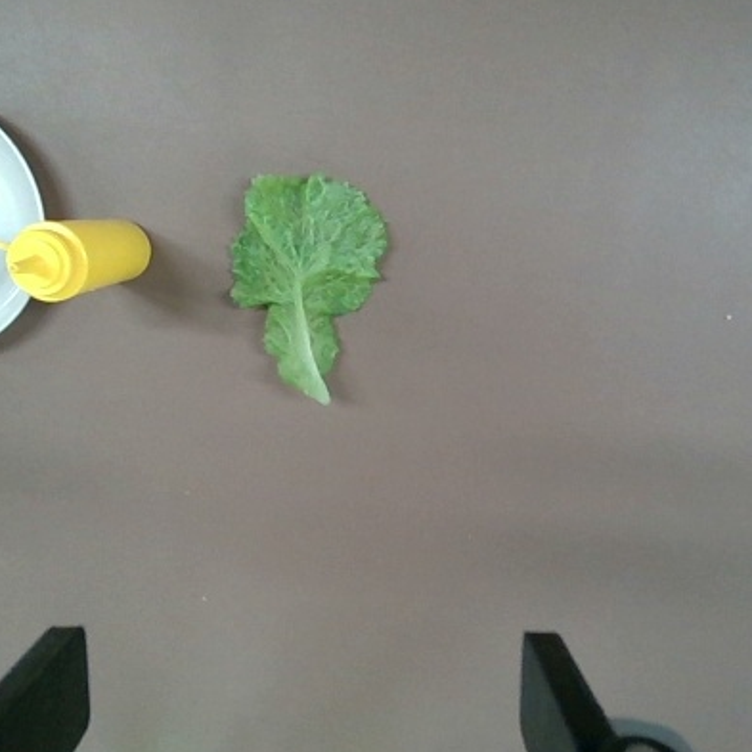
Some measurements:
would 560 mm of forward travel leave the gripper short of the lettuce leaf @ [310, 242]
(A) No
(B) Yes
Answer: A
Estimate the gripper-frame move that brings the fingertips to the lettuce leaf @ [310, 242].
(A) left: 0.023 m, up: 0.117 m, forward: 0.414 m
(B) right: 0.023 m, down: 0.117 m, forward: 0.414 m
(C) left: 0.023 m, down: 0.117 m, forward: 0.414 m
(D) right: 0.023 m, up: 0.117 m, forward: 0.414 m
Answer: A
